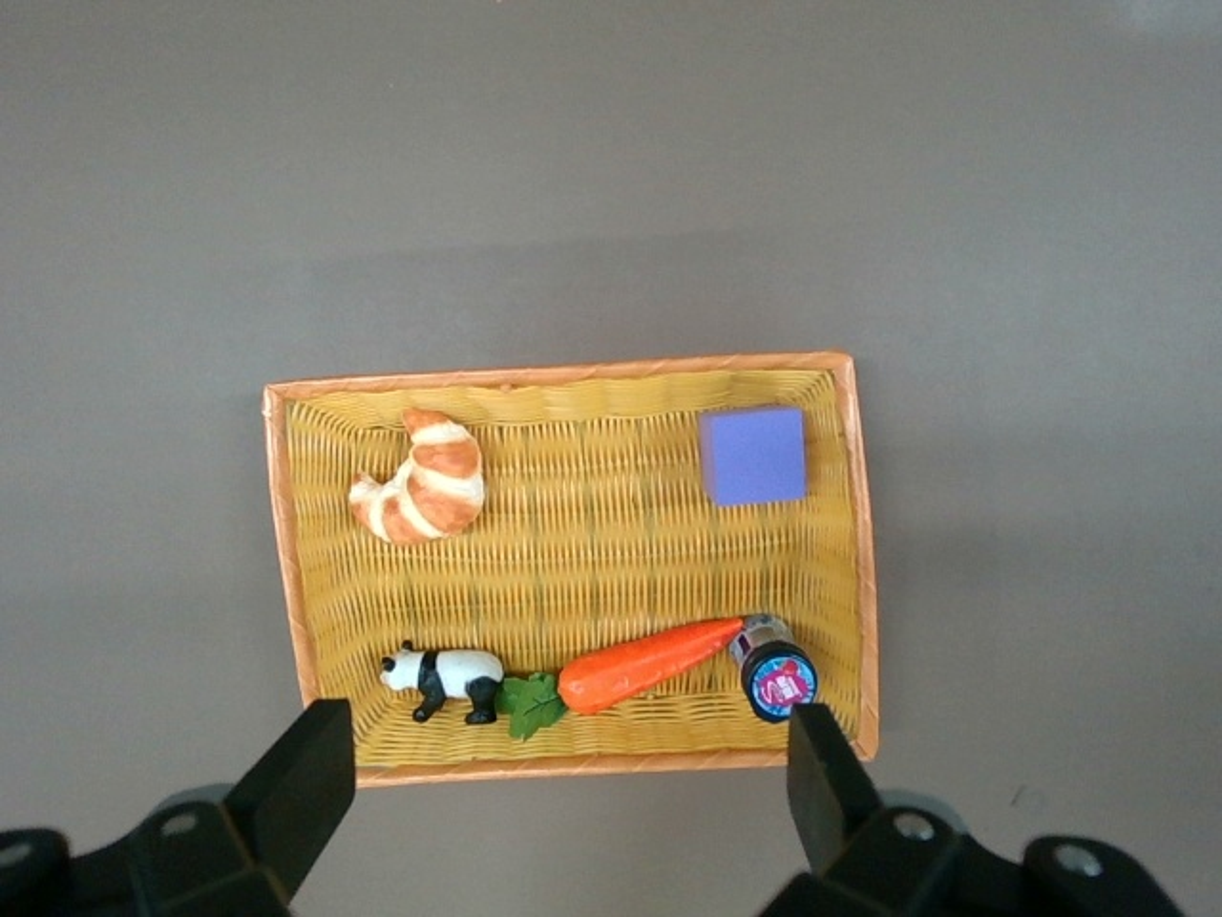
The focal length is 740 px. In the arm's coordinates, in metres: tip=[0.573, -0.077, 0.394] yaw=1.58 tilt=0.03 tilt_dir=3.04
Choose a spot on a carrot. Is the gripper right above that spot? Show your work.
Carrot: pixel (600, 679)
Where the gripper would land: (602, 521)
Offset right in the picture ~ -0.003 m
Offset up in the picture ~ -0.111 m
Picture right, in the arm's axes = (cos(yaw), sin(yaw)) = (cos(1.58), sin(1.58)) = (-0.009, 1.000)
Picture up, in the arm's axes = (-sin(yaw), cos(yaw)) = (-1.000, -0.009)
Move = offset right * picture right + offset up * picture up = -0.003 * (-0.009, 1.000) + (-0.111) * (-1.000, -0.009) = (0.111, -0.002) m
New position = tip + move = (0.573, -0.077) + (0.111, -0.002) = (0.684, -0.079) m
Distance to move = sqrt(0.111**2 + (-0.002)**2) = 0.111 m
Lined up (within 0.02 m)? 0.111 >= 0.02, so no
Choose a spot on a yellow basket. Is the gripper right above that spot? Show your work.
Yellow basket: pixel (600, 545)
Where the gripper would land: (602, 521)
Offset right in the picture ~ -0.002 m
Offset up in the picture ~ -0.019 m
Picture right, in the arm's axes = (cos(yaw), sin(yaw)) = (cos(1.58), sin(1.58)) = (-0.009, 1.000)
Picture up, in the arm's axes = (-sin(yaw), cos(yaw)) = (-1.000, -0.009)
Move = offset right * picture right + offset up * picture up = -0.002 * (-0.009, 1.000) + (-0.019) * (-1.000, -0.009) = (0.019, -0.002) m
New position = tip + move = (0.573, -0.077) + (0.019, -0.002) = (0.592, -0.079) m
Distance to move = sqrt(0.019**2 + (-0.002)**2) = 0.019 m
Lined up (within 0.02 m)? 0.019 < 0.02, so yes
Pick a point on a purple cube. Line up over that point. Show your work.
Purple cube: pixel (753, 449)
Where the gripper would land: (602, 521)
Offset right in the picture ~ 0.101 m
Offset up in the picture ~ 0.053 m
Picture right, in the arm's axes = (cos(yaw), sin(yaw)) = (cos(1.58), sin(1.58)) = (-0.009, 1.000)
Picture up, in the arm's axes = (-sin(yaw), cos(yaw)) = (-1.000, -0.009)
Move = offset right * picture right + offset up * picture up = 0.101 * (-0.009, 1.000) + 0.053 * (-1.000, -0.009) = (-0.054, 0.101) m
New position = tip + move = (0.573, -0.077) + (-0.054, 0.101) = (0.519, 0.024) m
Distance to move = sqrt((-0.054)**2 + 0.101**2) = 0.115 m
Already lined up (within 0.02 m)? 0.115 >= 0.02, so no
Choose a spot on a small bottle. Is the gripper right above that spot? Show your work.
Small bottle: pixel (778, 673)
Where the gripper would land: (602, 521)
Offset right in the picture ~ 0.113 m
Offset up in the picture ~ -0.091 m
Picture right, in the arm's axes = (cos(yaw), sin(yaw)) = (cos(1.58), sin(1.58)) = (-0.009, 1.000)
Picture up, in the arm's axes = (-sin(yaw), cos(yaw)) = (-1.000, -0.009)
Move = offset right * picture right + offset up * picture up = 0.113 * (-0.009, 1.000) + (-0.091) * (-1.000, -0.009) = (0.090, 0.114) m
New position = tip + move = (0.573, -0.077) + (0.090, 0.114) = (0.663, 0.037) m
Distance to move = sqrt(0.090**2 + 0.114**2) = 0.145 m
Lined up (within 0.02 m)? 0.145 >= 0.02, so no
